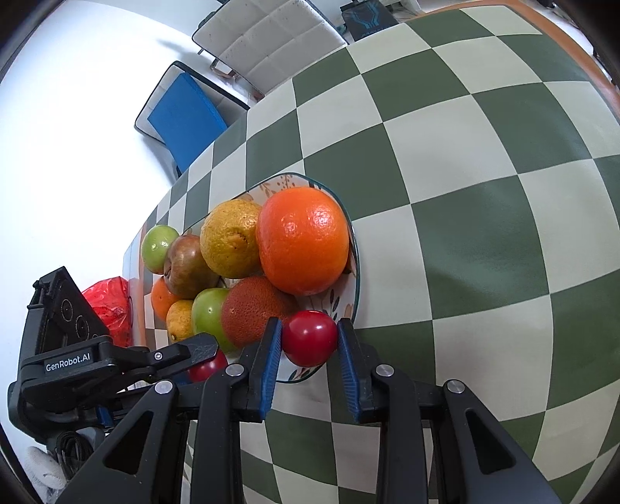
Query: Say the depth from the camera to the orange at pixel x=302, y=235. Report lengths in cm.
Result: 11.7cm
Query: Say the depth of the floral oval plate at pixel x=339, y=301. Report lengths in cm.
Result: 15.1cm
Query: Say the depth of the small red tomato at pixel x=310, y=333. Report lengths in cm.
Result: 11.2cm
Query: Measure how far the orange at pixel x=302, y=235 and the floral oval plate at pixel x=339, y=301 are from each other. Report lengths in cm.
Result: 5.5cm
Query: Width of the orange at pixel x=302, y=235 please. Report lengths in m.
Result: 0.049m
